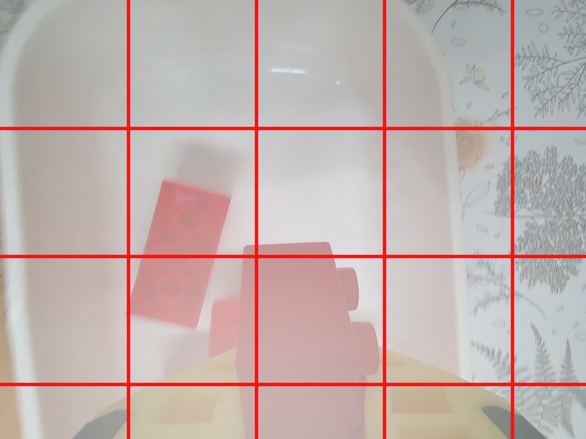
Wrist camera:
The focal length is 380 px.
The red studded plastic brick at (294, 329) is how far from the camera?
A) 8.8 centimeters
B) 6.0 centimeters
B) 6.0 centimeters
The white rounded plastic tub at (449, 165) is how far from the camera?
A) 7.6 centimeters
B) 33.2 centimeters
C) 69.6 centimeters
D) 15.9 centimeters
D) 15.9 centimeters
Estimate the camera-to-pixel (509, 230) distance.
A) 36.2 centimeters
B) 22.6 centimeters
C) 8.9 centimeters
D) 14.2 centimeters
B) 22.6 centimeters
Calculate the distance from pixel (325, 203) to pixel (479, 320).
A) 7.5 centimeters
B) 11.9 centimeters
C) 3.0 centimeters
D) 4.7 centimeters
B) 11.9 centimeters
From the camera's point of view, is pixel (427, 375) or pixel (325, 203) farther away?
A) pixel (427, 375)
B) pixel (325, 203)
B) pixel (325, 203)
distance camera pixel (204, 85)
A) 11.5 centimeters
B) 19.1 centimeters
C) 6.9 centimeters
B) 19.1 centimeters
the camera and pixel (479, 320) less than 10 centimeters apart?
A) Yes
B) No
B) No
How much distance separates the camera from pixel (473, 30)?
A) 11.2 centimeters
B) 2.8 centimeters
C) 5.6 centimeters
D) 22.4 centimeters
D) 22.4 centimeters
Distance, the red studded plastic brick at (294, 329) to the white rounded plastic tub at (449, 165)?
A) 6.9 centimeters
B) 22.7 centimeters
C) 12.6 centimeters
C) 12.6 centimeters
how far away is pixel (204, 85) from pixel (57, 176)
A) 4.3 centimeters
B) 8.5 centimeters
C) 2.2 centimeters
B) 8.5 centimeters
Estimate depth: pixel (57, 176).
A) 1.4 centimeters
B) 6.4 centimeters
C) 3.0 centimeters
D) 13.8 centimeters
D) 13.8 centimeters
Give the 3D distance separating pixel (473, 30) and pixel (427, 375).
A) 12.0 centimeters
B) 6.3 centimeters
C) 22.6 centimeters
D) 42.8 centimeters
C) 22.6 centimeters
